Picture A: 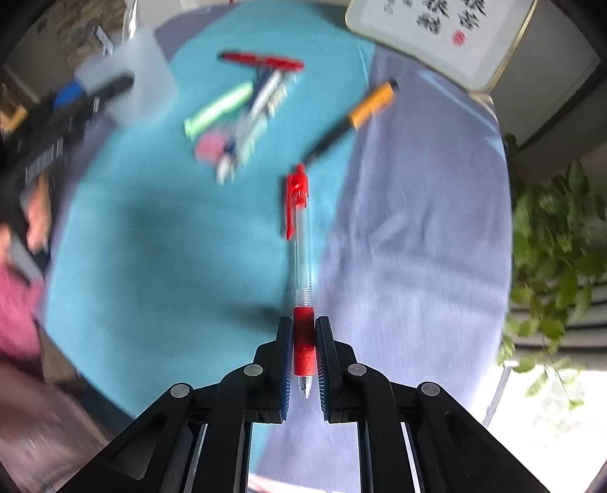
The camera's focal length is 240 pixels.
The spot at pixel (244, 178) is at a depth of 151 millimeters.
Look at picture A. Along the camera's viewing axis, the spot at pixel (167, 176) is 152 millimeters out.
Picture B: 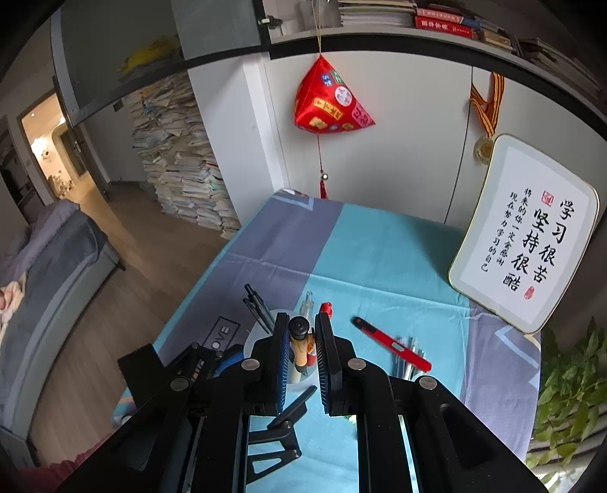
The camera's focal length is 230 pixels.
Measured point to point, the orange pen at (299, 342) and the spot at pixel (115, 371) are 1227 millimeters apart.
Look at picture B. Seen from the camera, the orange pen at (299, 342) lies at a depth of 113 millimeters.
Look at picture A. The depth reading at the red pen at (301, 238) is 136 millimeters.
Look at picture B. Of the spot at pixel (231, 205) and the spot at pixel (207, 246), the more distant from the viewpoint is the spot at pixel (207, 246).
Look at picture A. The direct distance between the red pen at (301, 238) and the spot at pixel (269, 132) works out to 86 millimeters.
